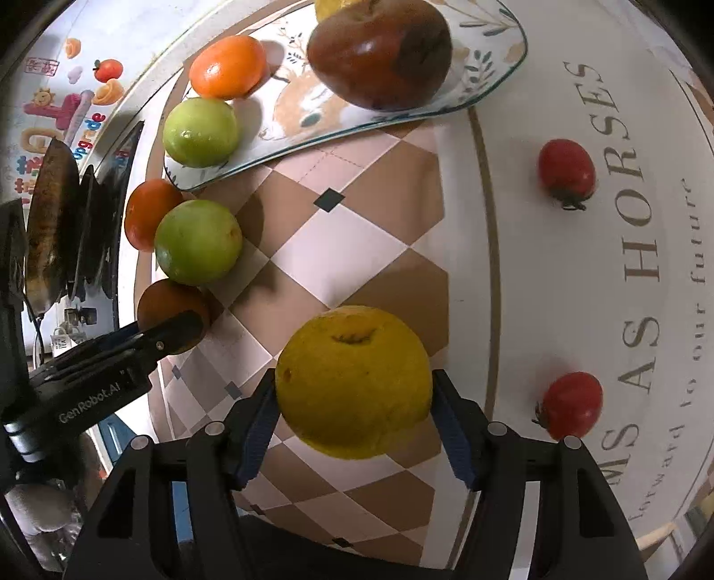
[INFO] the surface at (499,250) distance from viewpoint: 11.2 centimeters.
[INFO] depth reading for the surface at (335,214): 14.2 centimeters.
[INFO] line length the surface at (583,364) to the surface at (376,341): 10.3 centimeters.
[INFO] closer to camera (the surface at (485,263) vs the surface at (376,341)): The surface at (376,341).
[INFO] distance from the surface at (499,250) to the surface at (335,214): 8.5 centimeters.
[INFO] camera range to the surface at (555,384): 9.4 centimeters.
